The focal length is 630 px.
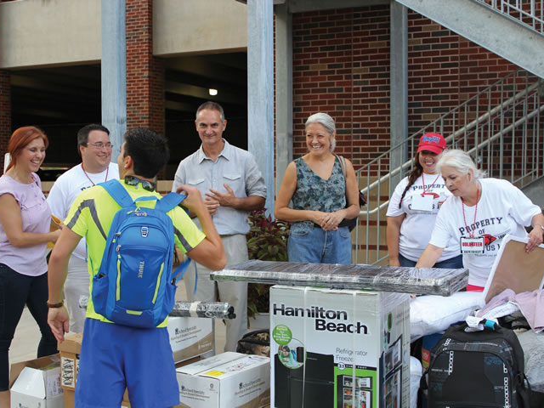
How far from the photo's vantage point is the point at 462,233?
147 inches

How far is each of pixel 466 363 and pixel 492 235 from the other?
114 centimetres

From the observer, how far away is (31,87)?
17703mm

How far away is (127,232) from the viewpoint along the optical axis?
94.3 inches

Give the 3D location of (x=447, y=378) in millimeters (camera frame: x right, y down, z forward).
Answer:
(784, 780, 2822)

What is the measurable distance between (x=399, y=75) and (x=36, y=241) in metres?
5.74

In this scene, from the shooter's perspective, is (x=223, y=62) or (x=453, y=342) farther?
(x=223, y=62)

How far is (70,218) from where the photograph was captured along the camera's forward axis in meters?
2.57

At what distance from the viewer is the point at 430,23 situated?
831cm

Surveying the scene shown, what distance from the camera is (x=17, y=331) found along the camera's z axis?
670 cm

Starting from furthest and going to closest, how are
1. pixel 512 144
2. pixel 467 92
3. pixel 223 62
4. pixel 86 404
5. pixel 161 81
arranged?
pixel 223 62 → pixel 161 81 → pixel 467 92 → pixel 512 144 → pixel 86 404

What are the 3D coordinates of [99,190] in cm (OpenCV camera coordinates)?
(-71, -5, 260)

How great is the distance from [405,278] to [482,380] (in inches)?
23.1

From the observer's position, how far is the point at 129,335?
2510mm

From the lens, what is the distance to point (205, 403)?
9.70 ft

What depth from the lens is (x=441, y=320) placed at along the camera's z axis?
10.6 feet

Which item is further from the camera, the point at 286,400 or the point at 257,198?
the point at 257,198

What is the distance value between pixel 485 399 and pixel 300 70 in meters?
6.78

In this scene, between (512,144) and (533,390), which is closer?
(533,390)

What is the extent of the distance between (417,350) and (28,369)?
2140 mm

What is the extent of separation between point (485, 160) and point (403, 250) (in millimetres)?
3770

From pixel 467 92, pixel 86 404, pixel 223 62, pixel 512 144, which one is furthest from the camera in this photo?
pixel 223 62

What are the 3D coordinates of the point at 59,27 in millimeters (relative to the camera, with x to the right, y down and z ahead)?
(-4209, -3487, 12500)
